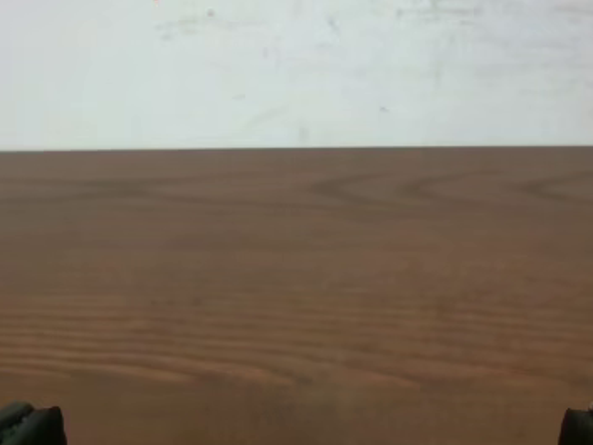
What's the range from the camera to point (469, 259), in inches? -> Approximately 16.6 inches
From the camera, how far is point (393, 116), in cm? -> Approximately 60.1 centimetres
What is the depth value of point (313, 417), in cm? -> Approximately 29.9 centimetres
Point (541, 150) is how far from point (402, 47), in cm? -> Approximately 19.0 centimetres
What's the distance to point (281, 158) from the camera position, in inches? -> Approximately 23.8 inches
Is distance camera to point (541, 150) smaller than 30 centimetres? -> Nope
